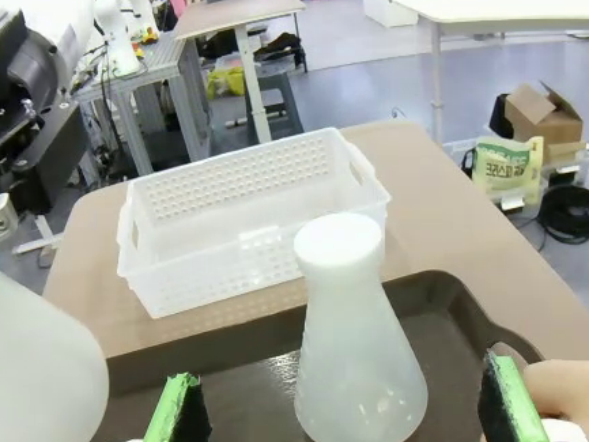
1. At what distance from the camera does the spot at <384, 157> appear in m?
0.73 m.
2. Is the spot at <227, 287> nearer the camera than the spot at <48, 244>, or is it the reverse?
The spot at <227, 287>.
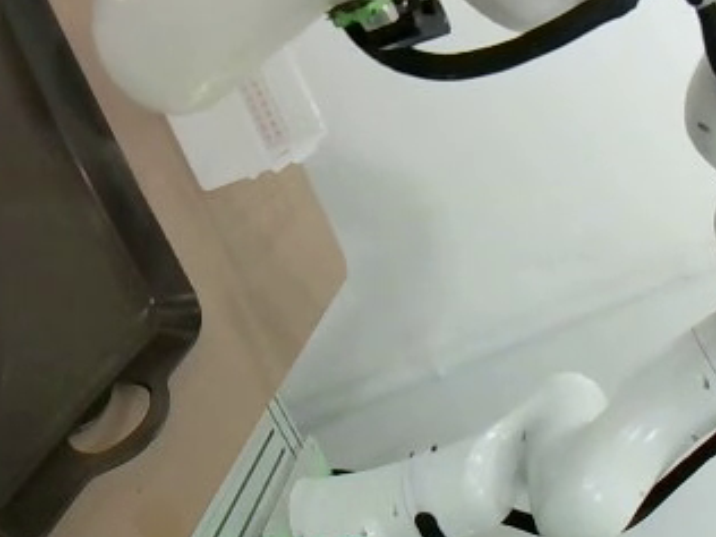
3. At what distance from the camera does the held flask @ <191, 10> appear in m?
0.39 m.
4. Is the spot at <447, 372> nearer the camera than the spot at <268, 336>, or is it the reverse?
The spot at <268, 336>.
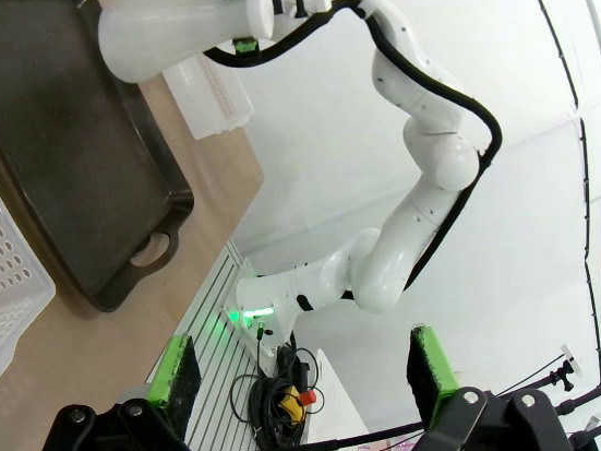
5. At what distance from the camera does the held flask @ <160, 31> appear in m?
0.34 m.
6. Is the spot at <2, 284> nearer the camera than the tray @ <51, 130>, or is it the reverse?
The spot at <2, 284>.
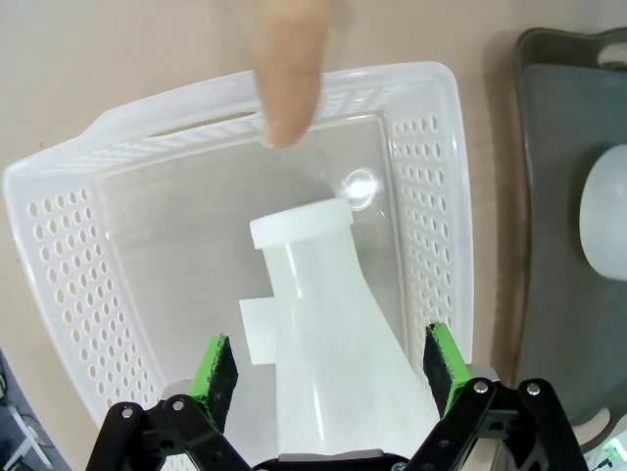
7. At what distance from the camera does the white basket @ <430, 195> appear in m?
0.16 m.
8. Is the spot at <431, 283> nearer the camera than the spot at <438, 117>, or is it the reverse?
The spot at <438, 117>.
